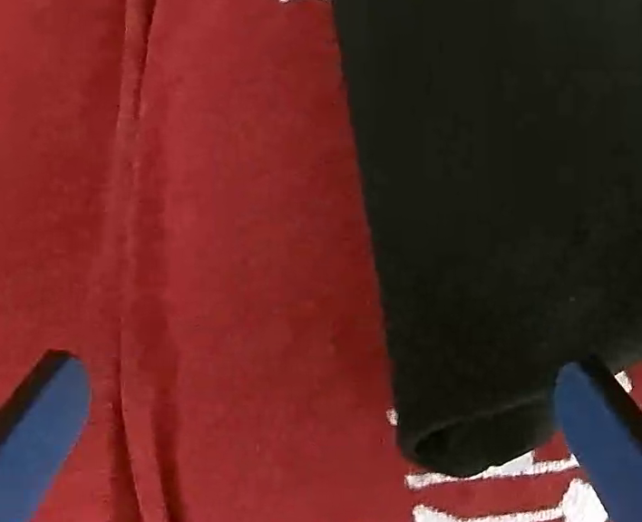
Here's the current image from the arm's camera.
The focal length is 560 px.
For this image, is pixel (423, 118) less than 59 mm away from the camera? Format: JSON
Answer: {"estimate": false}
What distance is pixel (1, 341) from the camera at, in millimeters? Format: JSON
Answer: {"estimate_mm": 199}
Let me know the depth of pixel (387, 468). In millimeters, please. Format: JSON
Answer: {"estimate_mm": 196}
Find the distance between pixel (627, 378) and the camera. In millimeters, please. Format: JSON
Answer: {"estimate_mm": 182}
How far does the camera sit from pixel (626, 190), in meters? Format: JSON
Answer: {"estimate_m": 0.124}
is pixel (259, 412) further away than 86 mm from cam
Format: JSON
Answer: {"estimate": true}
